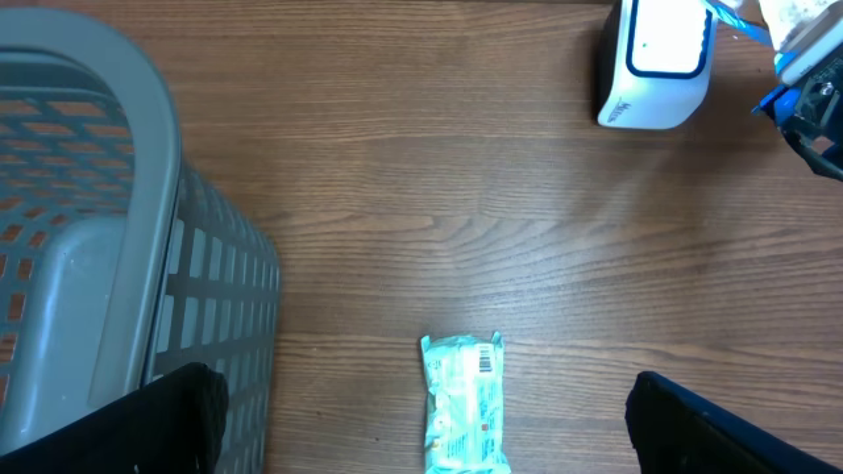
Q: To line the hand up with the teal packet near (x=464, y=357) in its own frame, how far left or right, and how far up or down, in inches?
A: 1.5in right, then 7.8in down.
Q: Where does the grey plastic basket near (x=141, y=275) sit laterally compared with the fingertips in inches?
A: 3.9in left.
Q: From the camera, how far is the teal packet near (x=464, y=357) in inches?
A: About 15.5in.
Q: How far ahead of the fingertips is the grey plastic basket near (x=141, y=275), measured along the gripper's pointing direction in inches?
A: About 2.3in.
